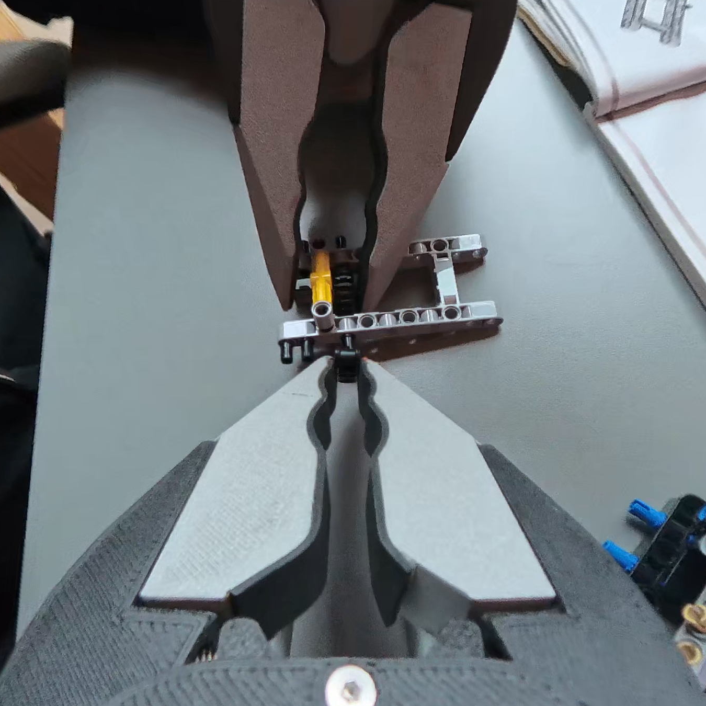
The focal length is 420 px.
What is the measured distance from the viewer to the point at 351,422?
6.38 inches

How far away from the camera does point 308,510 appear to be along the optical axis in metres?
0.075

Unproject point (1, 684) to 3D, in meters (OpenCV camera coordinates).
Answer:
(-0.045, 0.043, 0.049)

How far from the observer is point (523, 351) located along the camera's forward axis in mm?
161

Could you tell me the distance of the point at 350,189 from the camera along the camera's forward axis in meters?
0.217

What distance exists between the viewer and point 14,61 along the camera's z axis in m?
0.362

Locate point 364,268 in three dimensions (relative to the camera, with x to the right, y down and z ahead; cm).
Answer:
(0.5, -3.0, 16.6)

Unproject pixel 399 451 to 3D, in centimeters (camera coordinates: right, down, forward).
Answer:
(1.0, 2.3, 9.1)

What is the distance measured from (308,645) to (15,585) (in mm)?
231

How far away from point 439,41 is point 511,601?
158 millimetres

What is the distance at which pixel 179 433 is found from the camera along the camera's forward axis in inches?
6.92

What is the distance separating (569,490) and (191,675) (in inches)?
5.02

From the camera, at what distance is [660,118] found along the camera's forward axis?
0.623 ft

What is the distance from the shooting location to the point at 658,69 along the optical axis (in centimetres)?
19.0

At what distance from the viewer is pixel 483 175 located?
20.3 cm

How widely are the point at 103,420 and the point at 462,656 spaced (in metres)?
0.186
